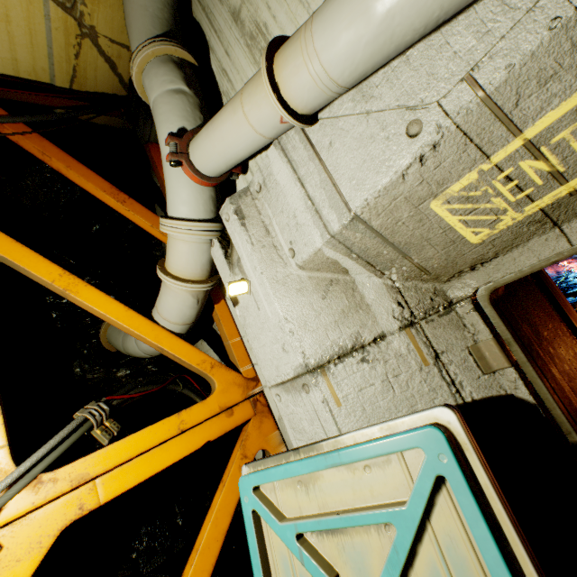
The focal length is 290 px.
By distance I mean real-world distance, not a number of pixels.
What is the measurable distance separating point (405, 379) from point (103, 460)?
2523mm

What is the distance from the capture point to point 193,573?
239cm

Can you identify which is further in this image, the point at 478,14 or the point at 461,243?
the point at 461,243

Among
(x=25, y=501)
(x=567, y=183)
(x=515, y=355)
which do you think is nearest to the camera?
(x=567, y=183)

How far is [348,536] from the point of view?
162 centimetres

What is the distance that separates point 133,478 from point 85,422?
69 cm

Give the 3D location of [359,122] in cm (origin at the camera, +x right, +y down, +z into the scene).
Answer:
(39, -91, 157)

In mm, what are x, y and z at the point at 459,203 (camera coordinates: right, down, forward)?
(888, -443, 1500)

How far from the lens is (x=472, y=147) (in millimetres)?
1302

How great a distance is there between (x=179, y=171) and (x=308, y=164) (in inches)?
50.9

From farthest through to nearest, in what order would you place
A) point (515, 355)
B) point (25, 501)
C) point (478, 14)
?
point (25, 501), point (515, 355), point (478, 14)

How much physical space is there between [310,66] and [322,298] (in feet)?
4.52

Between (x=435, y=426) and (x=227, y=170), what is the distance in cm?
235

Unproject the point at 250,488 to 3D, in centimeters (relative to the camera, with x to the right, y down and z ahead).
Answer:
(-27, 139, 201)

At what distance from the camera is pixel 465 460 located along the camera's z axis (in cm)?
139

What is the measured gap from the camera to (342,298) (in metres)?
2.10

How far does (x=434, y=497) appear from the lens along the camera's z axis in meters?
1.41

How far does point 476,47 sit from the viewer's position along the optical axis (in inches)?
45.0

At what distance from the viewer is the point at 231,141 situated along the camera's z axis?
2.04 m

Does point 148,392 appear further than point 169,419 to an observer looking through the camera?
Yes

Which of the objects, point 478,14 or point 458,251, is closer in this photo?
point 478,14

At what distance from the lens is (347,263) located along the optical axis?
2.01m

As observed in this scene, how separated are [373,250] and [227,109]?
1350mm
